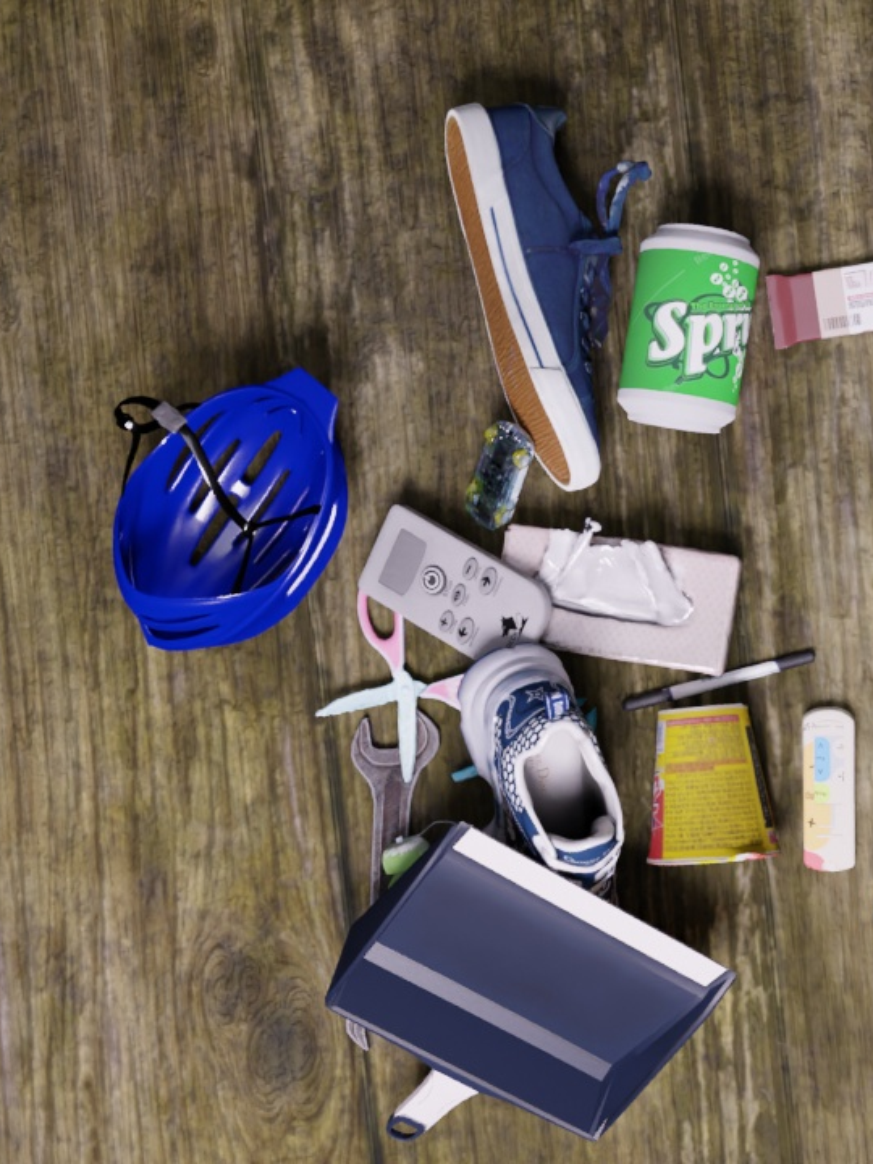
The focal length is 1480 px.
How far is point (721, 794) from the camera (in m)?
1.047
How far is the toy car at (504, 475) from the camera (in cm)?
112.4
